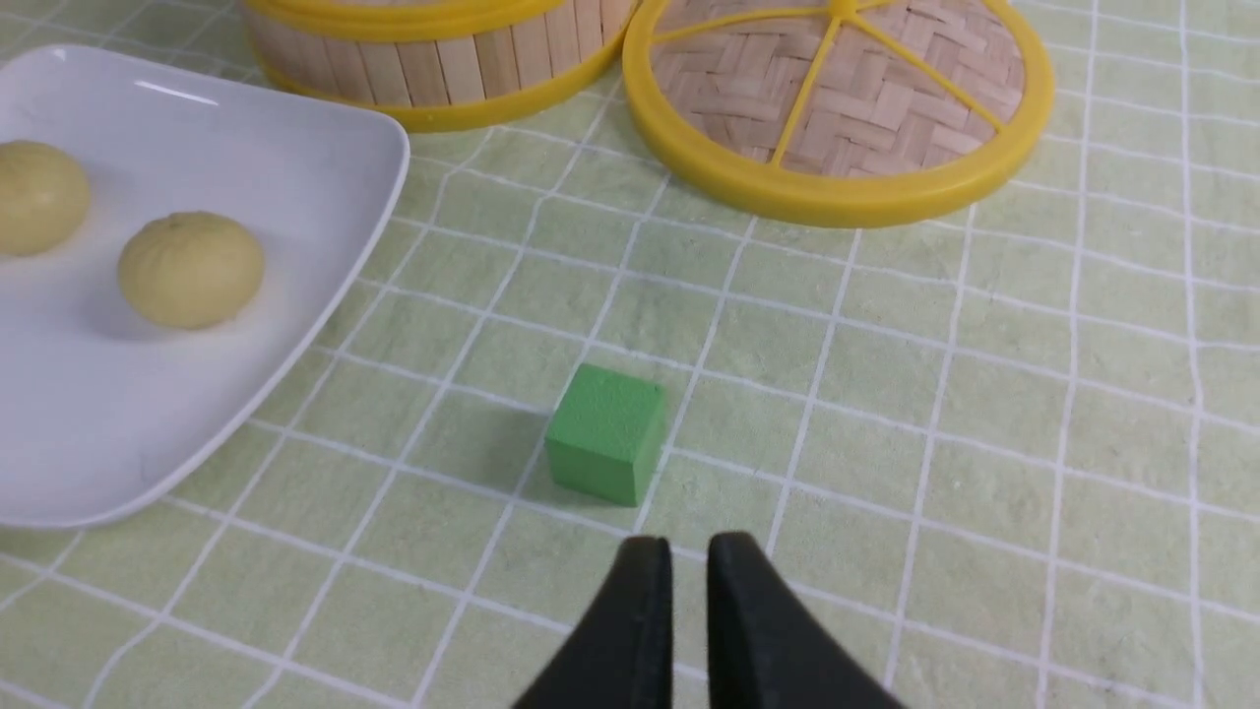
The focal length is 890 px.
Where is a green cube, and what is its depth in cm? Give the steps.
Position in the image: (605, 434)
Endpoints: (586, 493), (625, 375)
Apparent span = √((625 - 586)² + (493 - 375)²) = 124 px
Physical span ≈ 4.7 cm
Distance from the camera = focal length · physical span / apparent span = 890 · 4.7 / 124 = 33.7 cm
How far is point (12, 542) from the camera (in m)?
0.332
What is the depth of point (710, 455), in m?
0.354
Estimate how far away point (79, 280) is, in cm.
40.6
